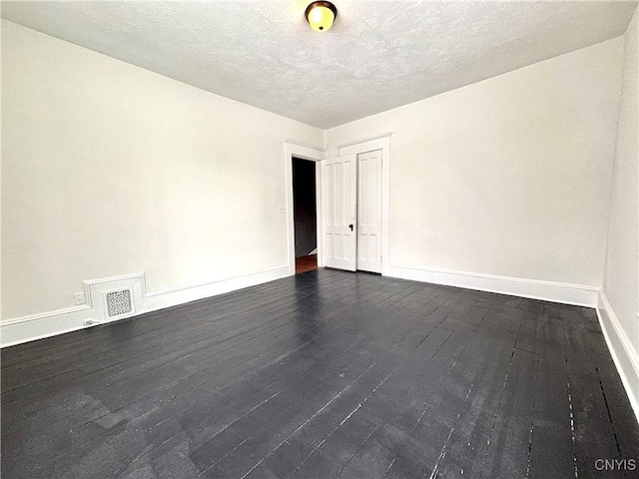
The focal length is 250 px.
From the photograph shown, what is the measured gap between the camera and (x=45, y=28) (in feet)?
7.30

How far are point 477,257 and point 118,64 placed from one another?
4.90 m

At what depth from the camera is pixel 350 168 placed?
4.76 m

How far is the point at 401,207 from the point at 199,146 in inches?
125

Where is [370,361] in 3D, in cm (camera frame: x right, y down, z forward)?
(38, 91, 188)

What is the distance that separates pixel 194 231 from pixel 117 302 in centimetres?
114

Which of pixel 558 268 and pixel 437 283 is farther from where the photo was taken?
pixel 437 283

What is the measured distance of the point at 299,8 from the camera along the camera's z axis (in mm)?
2014

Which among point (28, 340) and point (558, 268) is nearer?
point (28, 340)

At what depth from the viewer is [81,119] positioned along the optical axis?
2.50m

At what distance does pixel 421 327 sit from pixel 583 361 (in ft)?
3.64

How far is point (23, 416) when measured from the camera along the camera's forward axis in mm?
1416

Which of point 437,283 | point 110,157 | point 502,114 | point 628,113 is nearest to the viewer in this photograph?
point 628,113

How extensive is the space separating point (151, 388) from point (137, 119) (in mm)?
2786

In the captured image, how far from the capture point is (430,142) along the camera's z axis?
12.5ft

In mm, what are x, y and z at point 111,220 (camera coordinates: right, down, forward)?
(-2232, -209, 2697)

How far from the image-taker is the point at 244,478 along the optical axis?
41.2 inches

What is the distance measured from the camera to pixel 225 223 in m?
3.68

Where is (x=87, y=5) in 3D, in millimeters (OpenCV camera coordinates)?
(-1816, -1832, 1969)

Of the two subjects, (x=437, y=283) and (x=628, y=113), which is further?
(x=437, y=283)

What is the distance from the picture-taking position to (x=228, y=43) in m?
2.42

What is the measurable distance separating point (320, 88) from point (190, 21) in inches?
65.2

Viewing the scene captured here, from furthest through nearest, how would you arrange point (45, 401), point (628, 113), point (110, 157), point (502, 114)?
point (502, 114), point (110, 157), point (628, 113), point (45, 401)
